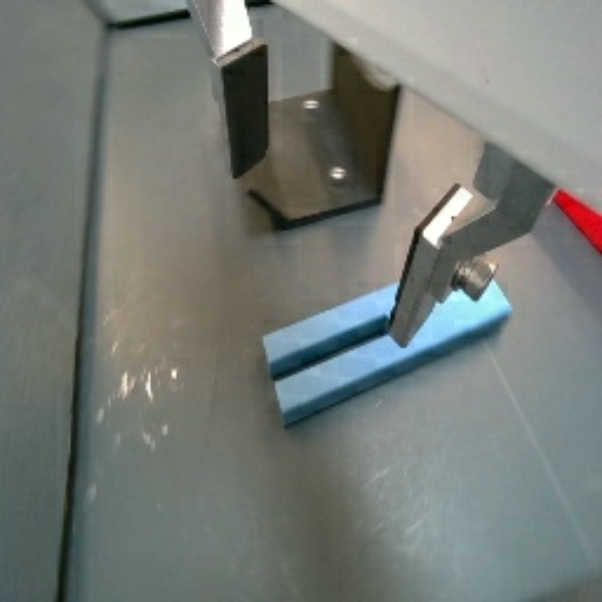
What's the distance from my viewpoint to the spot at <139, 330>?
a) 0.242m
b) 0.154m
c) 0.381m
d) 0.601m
a
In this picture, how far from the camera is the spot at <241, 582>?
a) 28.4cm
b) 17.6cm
b
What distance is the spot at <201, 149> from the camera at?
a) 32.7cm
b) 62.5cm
a
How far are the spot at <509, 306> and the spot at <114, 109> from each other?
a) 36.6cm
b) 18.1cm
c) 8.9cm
a
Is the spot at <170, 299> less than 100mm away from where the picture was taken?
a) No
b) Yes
a
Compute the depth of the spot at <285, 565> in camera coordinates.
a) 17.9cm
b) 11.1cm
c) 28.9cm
a
